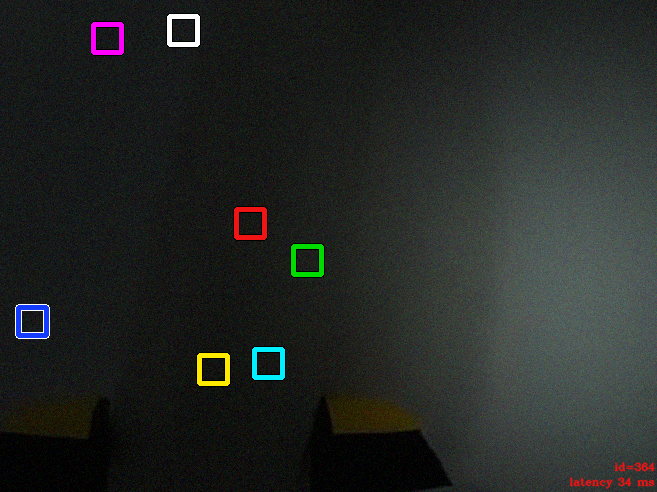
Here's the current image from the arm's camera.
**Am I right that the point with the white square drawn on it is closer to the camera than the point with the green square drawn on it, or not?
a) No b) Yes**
a) No

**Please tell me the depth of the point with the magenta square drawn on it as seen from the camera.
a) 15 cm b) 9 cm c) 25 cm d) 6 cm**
a) 15 cm

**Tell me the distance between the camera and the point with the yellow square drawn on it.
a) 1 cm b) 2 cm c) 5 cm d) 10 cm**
d) 10 cm

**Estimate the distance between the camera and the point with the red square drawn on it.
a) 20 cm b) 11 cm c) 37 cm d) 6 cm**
b) 11 cm

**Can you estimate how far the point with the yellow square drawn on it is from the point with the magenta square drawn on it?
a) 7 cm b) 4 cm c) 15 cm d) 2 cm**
c) 15 cm

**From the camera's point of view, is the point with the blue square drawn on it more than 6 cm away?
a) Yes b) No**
a) Yes

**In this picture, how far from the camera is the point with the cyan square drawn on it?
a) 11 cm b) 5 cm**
a) 11 cm

